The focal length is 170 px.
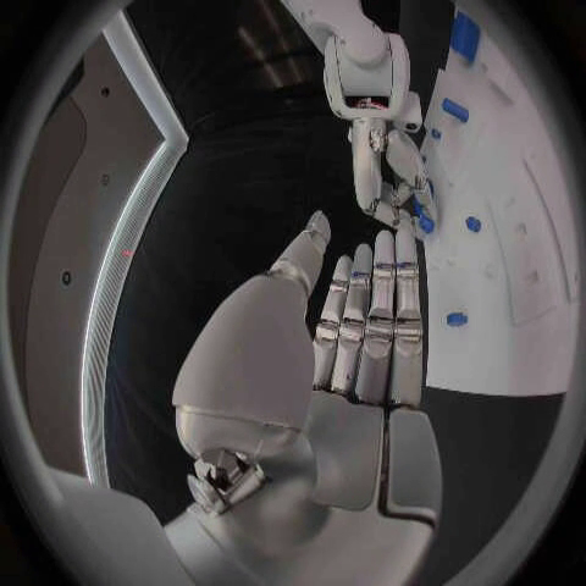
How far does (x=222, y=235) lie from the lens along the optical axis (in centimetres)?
76.7

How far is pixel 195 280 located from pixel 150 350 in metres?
0.382

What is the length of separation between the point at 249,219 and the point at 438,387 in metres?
0.839

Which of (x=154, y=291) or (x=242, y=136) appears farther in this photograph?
(x=242, y=136)

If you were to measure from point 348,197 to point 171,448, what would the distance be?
1.260 meters

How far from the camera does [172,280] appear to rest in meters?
0.728

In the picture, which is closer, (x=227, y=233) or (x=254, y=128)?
(x=227, y=233)

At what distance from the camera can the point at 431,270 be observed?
213 millimetres

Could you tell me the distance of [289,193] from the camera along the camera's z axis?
0.792 metres

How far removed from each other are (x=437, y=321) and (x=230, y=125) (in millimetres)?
1702

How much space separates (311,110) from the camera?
1.018 meters

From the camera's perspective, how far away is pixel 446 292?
17.8 centimetres

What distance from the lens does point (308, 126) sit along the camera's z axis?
0.980 meters

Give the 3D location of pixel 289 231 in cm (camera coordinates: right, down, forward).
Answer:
(-2.5, -22.3, 72.4)

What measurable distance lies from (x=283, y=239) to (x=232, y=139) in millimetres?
954

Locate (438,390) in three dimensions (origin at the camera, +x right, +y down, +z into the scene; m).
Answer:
(0.190, 0.102, 0.160)

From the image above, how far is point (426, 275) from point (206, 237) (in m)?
0.894

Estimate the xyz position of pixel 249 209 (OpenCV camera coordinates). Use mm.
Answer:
(-233, -346, 794)

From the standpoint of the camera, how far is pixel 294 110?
1032mm

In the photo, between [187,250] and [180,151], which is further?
[180,151]

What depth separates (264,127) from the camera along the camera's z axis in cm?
103.9
